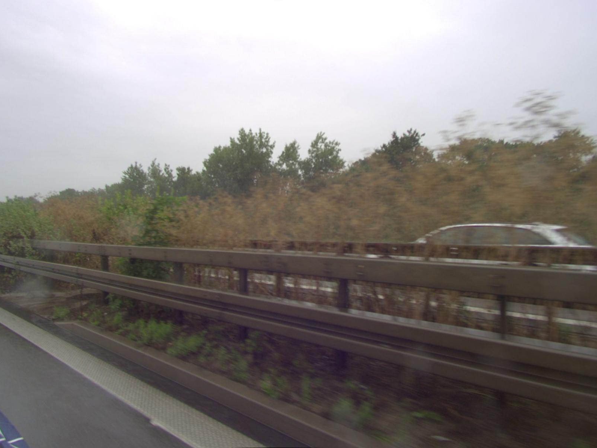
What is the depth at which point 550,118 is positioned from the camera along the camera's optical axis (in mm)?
3088

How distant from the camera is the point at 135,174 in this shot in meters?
59.8

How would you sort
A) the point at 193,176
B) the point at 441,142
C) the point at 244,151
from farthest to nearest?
the point at 193,176
the point at 244,151
the point at 441,142

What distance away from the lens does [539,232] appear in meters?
2.90

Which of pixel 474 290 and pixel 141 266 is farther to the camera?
pixel 141 266

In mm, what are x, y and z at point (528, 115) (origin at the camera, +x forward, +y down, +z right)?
(3174, -869, 1893)

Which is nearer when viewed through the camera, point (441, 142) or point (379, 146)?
point (441, 142)

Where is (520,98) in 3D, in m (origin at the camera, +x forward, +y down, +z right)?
(3.19, -1.01, 1.84)

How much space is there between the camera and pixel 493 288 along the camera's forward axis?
2.51 metres

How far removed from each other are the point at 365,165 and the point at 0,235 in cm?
2747

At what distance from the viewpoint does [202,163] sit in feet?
154

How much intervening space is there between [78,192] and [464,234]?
33.8ft

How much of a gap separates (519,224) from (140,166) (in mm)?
64612

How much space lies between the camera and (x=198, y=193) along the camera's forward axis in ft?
164

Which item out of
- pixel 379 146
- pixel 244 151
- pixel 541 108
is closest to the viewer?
pixel 541 108

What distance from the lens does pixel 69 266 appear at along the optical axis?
8815mm

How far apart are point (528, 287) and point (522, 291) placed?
65mm

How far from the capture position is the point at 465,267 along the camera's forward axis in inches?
126

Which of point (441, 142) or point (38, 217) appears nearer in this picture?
point (441, 142)

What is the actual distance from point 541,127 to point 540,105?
23 cm

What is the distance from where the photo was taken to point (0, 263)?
379 inches

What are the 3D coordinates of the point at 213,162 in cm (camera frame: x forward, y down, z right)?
(4415, -720, -1016)

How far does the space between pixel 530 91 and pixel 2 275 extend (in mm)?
12858
